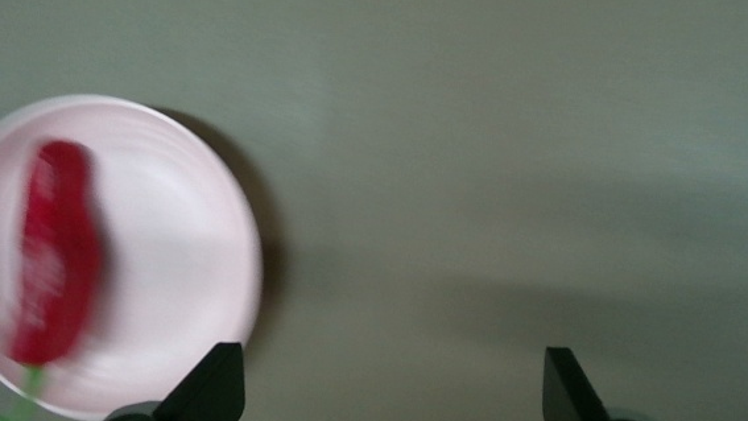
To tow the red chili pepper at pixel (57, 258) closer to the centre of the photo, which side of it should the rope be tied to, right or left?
right

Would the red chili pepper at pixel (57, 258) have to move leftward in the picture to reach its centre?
no

